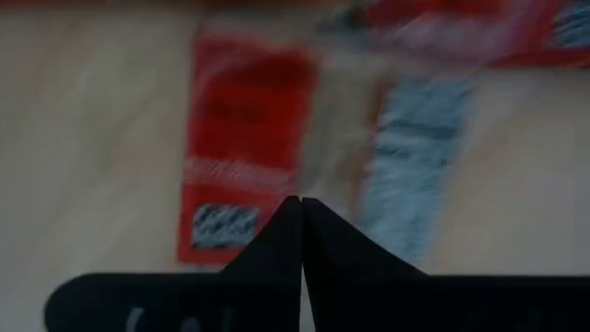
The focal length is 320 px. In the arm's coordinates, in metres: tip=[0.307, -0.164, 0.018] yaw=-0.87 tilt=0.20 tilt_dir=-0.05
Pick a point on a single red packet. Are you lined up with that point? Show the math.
Single red packet: at (242, 163)
Going straight down, the gripper lands at: (287, 185)
Error right in the picture: about -0.019 m
Error up in the picture: about 0.011 m
Picture right, in the arm's axes = (cos(yaw), sin(yaw)) = (cos(-0.87), sin(-0.87)) = (0.645, -0.764)
Picture up, in the arm's axes = (-sin(yaw), cos(yaw)) = (0.764, 0.645)
Move = error right * picture right + error up * picture up = -0.019 * (0.645, -0.764) + 0.011 * (0.764, 0.645) = (-0.004, 0.022) m
New position = tip + move = (0.307, -0.164) + (-0.004, 0.022) = (0.303, -0.142) m
Distance to move = sqrt((-0.004)^2 + 0.022^2) = 0.022 m
Lined up (within 0.02 m)? 0.022 >= 0.02, so no
